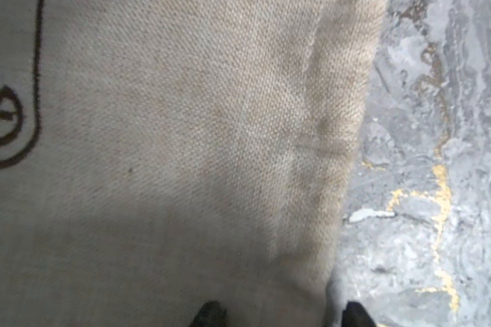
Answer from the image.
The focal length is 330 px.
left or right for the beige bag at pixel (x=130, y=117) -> Left
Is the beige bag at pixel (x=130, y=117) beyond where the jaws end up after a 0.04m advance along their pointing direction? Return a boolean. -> False
